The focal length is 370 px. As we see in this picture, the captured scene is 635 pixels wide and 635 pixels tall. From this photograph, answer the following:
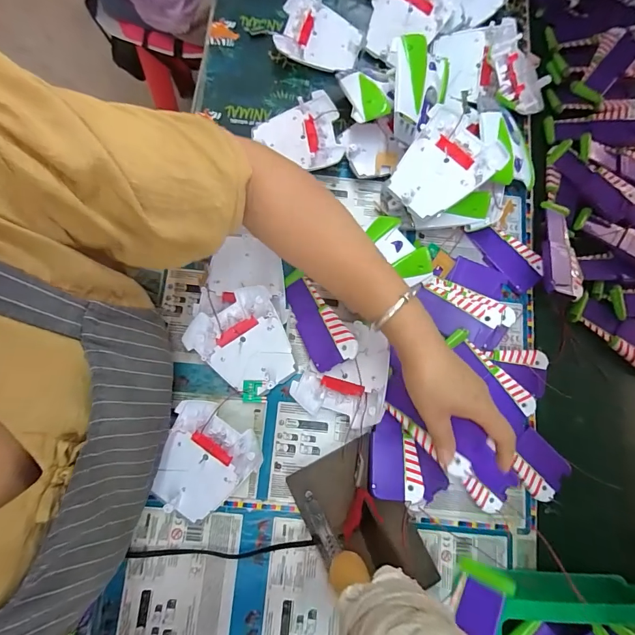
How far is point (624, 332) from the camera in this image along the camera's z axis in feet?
1.454

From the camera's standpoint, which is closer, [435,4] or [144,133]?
[144,133]

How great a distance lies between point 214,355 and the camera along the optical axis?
0.404 metres

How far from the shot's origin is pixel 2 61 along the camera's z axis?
0.577 ft

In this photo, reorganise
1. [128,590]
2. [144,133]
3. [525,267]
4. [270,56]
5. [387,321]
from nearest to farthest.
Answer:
[144,133], [387,321], [128,590], [525,267], [270,56]

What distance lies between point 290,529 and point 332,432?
0.353ft

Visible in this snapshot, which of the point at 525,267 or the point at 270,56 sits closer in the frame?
the point at 525,267

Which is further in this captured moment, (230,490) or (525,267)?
(525,267)

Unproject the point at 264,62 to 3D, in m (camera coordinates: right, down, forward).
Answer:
(-0.071, -0.338, 0.493)

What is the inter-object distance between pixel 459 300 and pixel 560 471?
21.5 cm

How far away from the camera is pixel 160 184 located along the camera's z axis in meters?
0.242

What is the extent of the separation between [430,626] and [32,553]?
0.233 metres

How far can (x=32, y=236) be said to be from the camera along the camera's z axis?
0.196m

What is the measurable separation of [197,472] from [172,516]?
5.6 cm

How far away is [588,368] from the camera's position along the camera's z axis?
45.0cm

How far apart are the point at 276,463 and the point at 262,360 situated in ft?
0.372

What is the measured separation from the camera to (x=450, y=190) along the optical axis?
399 mm

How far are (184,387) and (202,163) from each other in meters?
0.252

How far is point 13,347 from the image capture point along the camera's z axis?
0.649 ft

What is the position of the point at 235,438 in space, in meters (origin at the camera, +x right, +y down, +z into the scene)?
(-0.086, 0.128, 0.392)

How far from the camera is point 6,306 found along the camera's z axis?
19.5 centimetres

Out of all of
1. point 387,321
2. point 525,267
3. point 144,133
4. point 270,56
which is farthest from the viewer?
point 270,56

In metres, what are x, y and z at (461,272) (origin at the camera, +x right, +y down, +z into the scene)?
(0.171, -0.054, 0.443)
